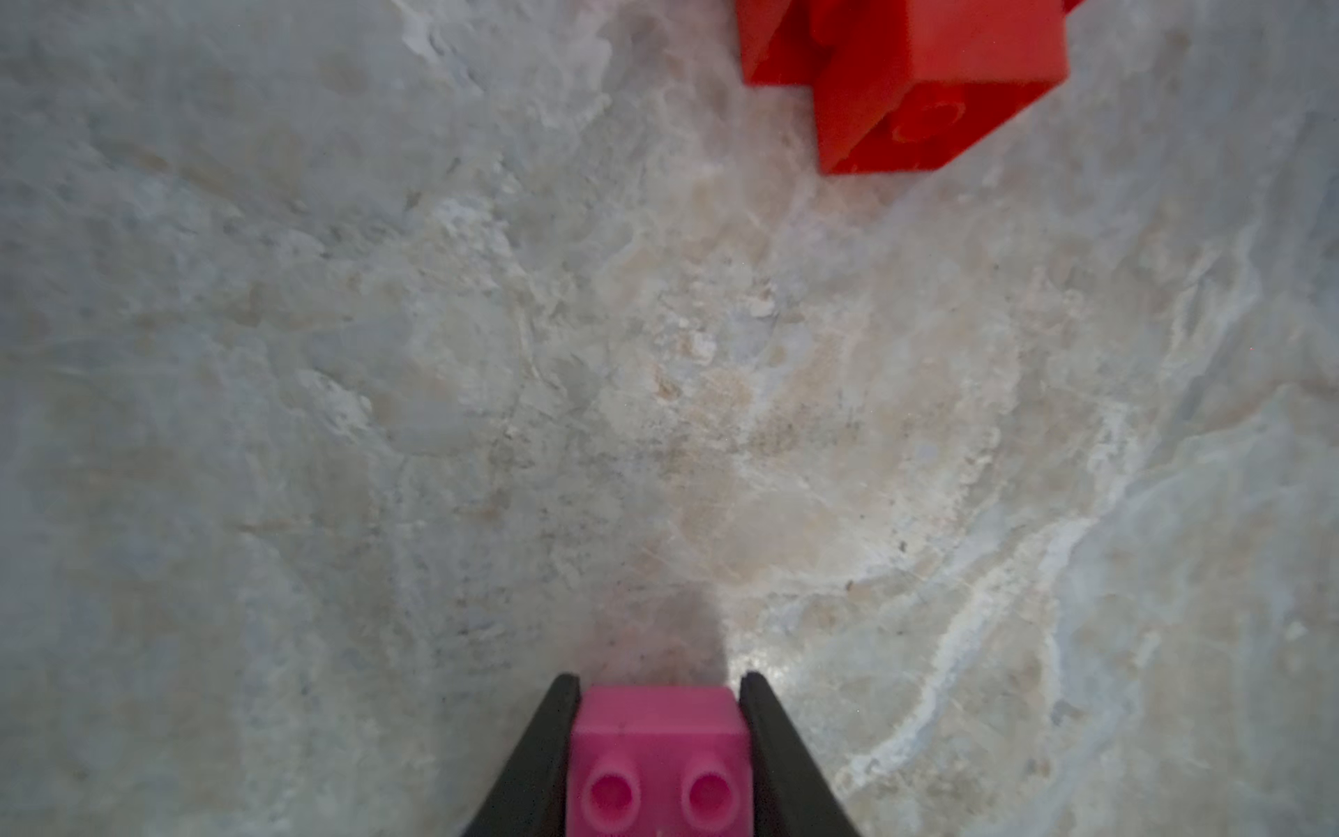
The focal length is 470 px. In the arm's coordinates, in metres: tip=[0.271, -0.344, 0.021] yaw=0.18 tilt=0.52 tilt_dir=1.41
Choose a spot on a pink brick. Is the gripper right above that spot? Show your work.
Pink brick: pixel (657, 768)
Where the gripper would land: (660, 691)
Error right in the picture ≈ -0.004 m
Error up in the picture ≈ -0.004 m
Picture right, in the arm's axes = (cos(yaw), sin(yaw)) = (cos(0.18), sin(0.18)) = (0.984, 0.179)
Picture up, in the arm's axes = (-sin(yaw), cos(yaw)) = (-0.179, 0.984)
Move = error right * picture right + error up * picture up = -0.004 * (0.984, 0.179) + (-0.004) * (-0.179, 0.984) = (-0.003, -0.005) m
Goal = tip + move = (0.271, -0.344) + (-0.003, -0.005) = (0.268, -0.349) m
Length of the move = sqrt((-0.003)^2 + (-0.005)^2) = 0.006 m
Lined up (within 0.02 m)? 0.006 < 0.02, so yes
